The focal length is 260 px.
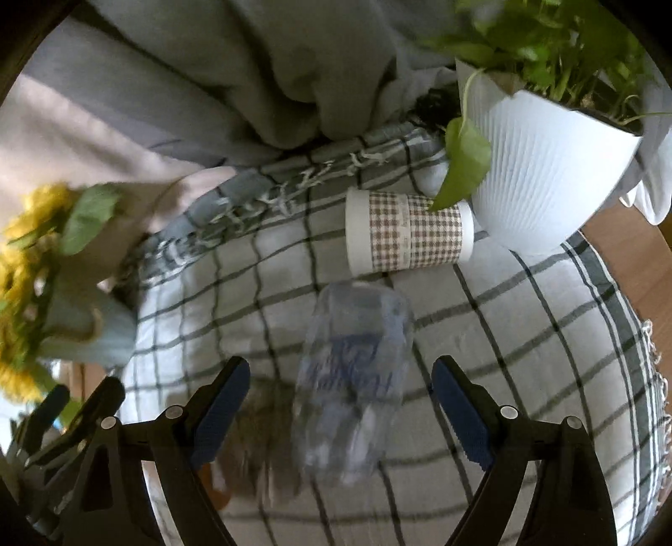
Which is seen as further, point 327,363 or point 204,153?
point 204,153

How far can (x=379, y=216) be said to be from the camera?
17.0 cm

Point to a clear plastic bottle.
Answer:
(351, 389)

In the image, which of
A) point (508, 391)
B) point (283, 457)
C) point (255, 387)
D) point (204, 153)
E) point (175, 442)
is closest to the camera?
point (175, 442)

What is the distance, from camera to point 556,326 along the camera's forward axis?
0.154 meters

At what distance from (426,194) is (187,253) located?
302 mm

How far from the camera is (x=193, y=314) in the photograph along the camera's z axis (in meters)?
0.268

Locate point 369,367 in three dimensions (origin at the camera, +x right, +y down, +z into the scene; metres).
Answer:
(0.016, 0.041, 0.131)

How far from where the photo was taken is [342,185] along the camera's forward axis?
0.890ft

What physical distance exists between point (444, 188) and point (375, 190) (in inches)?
5.84

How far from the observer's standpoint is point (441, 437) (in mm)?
154

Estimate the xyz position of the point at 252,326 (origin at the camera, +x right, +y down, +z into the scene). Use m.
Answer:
(-0.083, 0.037, 0.236)

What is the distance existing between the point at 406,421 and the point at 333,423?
70 mm

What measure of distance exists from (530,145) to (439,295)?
0.440 feet

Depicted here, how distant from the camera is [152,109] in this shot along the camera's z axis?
0.498ft

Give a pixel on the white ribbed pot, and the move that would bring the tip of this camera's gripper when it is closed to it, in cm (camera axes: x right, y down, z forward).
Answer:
[546, 177], offset (11.8, -10.0, -2.7)

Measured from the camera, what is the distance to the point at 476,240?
20.6 centimetres

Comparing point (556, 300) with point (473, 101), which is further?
point (556, 300)

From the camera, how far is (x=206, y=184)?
295mm
